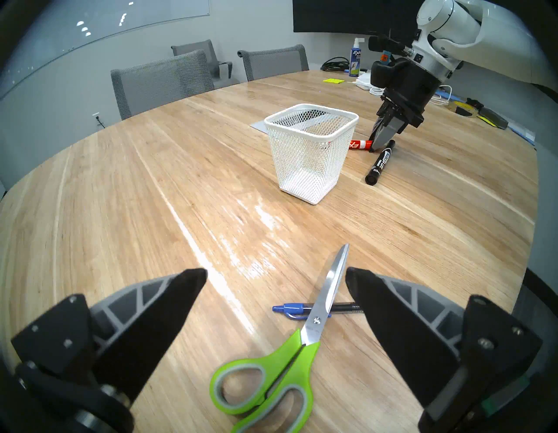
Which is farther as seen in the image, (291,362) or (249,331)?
(249,331)

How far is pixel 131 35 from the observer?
158.3cm

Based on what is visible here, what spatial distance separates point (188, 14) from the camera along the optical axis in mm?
1778

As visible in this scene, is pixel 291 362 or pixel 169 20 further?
pixel 169 20

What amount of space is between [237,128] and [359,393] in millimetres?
553

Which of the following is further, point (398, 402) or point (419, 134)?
point (419, 134)

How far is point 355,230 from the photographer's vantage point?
0.887 feet

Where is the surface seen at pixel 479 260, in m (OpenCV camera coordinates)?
(0.252, 0.057, 0.224)

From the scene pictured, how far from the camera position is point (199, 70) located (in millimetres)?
904

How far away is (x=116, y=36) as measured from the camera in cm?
149.7

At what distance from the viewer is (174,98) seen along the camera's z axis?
3.061 ft

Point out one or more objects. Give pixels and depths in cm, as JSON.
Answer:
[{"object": "slim pen", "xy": [288, 308], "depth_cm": 19.3}]

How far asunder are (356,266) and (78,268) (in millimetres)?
360

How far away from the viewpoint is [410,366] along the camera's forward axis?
2.38 inches

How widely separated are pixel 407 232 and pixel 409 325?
0.234 meters

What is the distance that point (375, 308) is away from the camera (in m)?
0.086

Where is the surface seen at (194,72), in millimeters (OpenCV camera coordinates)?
(-387, -661, 902)

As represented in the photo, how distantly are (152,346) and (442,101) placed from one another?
1.078m
